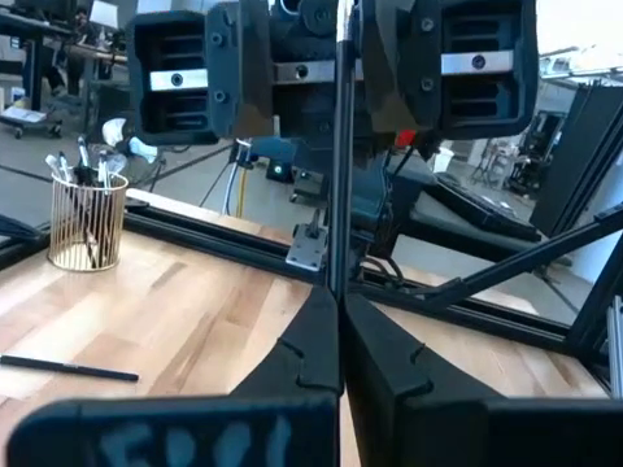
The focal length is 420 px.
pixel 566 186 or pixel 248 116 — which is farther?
pixel 566 186

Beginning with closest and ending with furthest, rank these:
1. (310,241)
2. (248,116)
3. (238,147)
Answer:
(248,116), (310,241), (238,147)

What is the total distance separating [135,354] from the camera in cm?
37.4

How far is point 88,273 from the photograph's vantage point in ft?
1.560

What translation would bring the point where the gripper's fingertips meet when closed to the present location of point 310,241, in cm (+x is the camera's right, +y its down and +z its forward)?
(-1.0, -0.7, 53.8)

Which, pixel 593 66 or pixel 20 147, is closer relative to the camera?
pixel 20 147

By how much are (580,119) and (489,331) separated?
3.740m

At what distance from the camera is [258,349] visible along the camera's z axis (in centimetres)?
42.8

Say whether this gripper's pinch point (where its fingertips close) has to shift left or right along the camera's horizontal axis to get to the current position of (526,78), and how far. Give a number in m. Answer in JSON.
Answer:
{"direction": "right", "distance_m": 0.081}

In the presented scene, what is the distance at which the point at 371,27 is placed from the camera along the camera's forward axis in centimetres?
12.2

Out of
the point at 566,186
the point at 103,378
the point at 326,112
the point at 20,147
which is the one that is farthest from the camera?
the point at 566,186

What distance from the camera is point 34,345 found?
0.350 metres

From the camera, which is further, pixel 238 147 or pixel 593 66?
pixel 593 66

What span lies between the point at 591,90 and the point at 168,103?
4.251 m

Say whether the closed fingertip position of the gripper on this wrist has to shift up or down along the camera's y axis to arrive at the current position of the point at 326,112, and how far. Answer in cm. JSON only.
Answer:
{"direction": "up", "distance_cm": 7.6}

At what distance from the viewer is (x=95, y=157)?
47.9 cm

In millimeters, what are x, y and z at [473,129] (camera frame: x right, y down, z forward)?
(71, -46, 186)

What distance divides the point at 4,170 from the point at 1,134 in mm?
1024

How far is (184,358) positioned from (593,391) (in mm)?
501

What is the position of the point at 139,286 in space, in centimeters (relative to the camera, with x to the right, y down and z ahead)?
(-19.8, 6.0, 47.7)

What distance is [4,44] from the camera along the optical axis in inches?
138.25

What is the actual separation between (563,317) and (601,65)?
13.014 ft

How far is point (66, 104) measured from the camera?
377.7cm

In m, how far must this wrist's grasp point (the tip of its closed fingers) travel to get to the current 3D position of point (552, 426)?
0.074

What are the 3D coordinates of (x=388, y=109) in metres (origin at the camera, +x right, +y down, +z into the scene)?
(0.029, -0.047, 0.161)

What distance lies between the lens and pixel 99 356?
36.0cm

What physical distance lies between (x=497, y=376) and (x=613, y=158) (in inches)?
145.83
